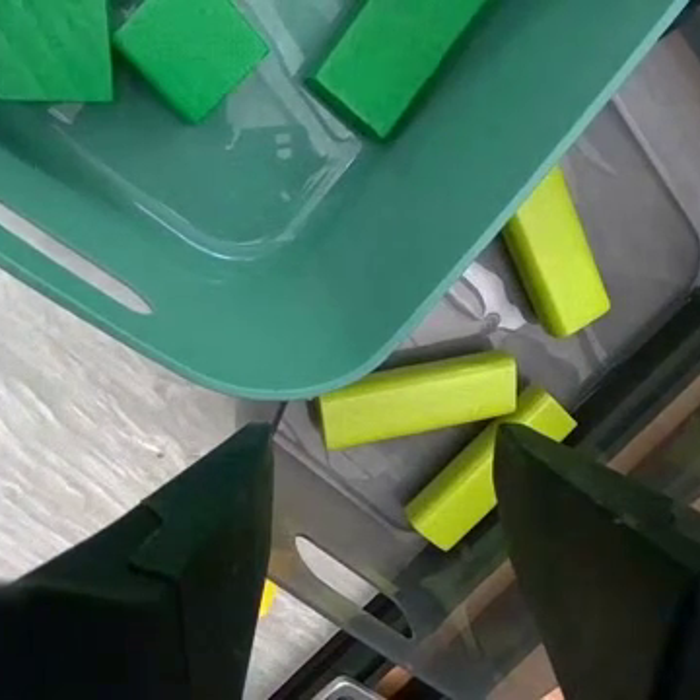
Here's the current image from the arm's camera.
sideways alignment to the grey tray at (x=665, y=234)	right by 5.2 inches
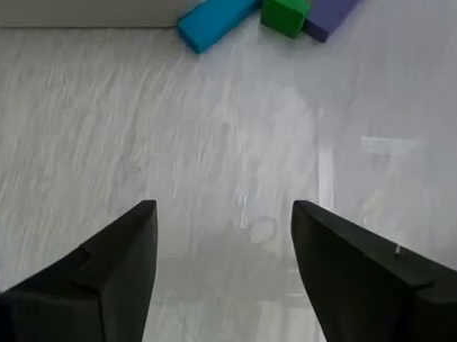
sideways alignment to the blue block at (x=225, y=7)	right by 0.7 inches
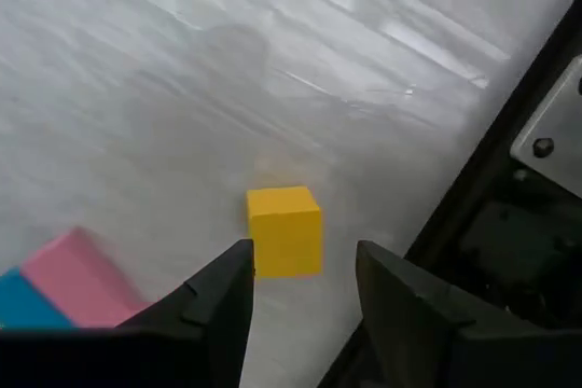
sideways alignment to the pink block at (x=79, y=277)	left by 4.0 inches
